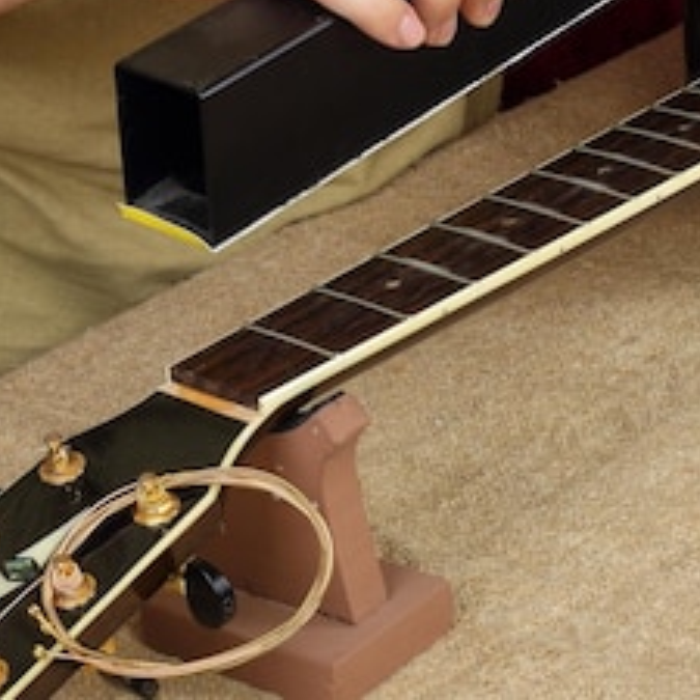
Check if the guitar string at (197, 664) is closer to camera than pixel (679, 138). yes
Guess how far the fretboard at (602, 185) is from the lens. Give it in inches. 61.1 inches
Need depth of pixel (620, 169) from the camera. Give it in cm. 156.6 centimeters
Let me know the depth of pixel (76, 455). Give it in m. 1.382 meters
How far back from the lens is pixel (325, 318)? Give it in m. 1.449 meters
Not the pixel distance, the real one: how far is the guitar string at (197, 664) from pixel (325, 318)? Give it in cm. 15.6 centimeters
